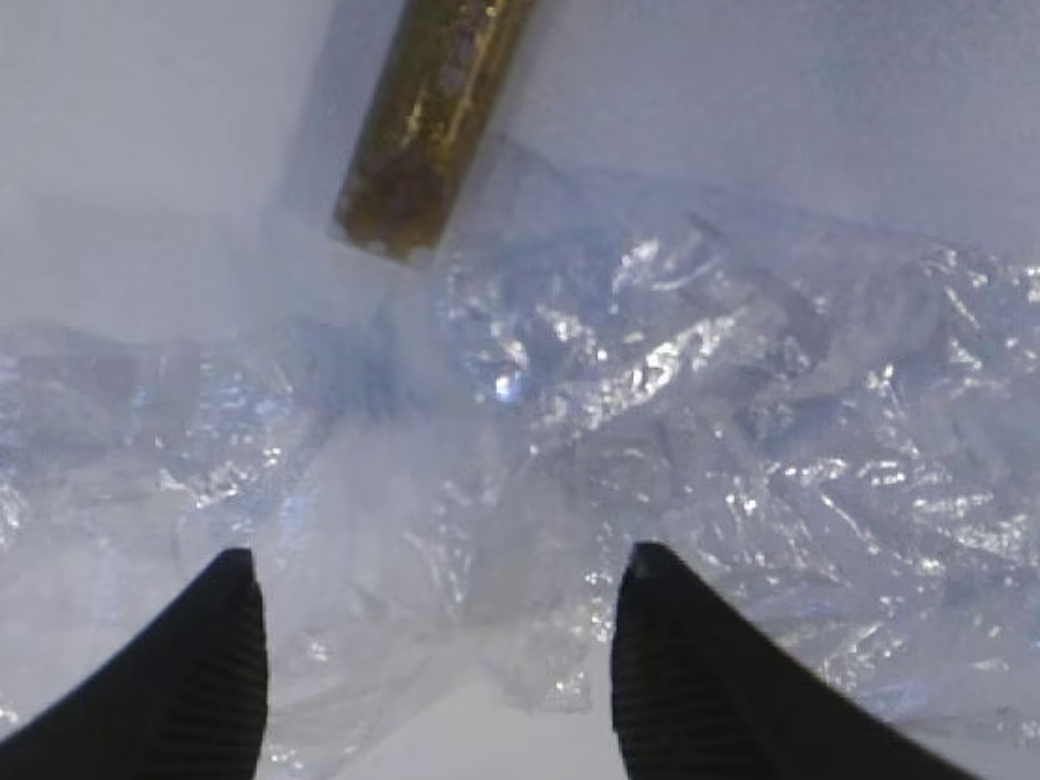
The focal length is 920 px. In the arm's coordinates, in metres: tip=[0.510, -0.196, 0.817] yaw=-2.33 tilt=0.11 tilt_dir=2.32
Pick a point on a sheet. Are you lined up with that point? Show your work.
Sheet: at (591, 435)
Going straight down, the gripper lands at: (434, 463)
Offset right in the image ≈ 0.023 m
Offset up in the image ≈ 0.004 m
Image right, in the arm's axes = (cos(yaw), sin(yaw)) = (cos(-2.33), sin(-2.33)) = (-0.688, -0.725)
Image up, in the arm's axes = (-sin(yaw), cos(yaw)) = (0.725, -0.688)
Move = offset right × image right + offset up × image up = 0.023 × (-0.688, -0.725) + 0.004 × (0.725, -0.688) = (-0.013, -0.019) m
New position = tip + move = (0.510, -0.196) + (-0.013, -0.019) = (0.497, -0.215) m
Length of the move = √((-0.013)² + (-0.019)²) = 0.023 m
Lined up (within 0.02 m)? 0.023 ≥ 0.02, so no
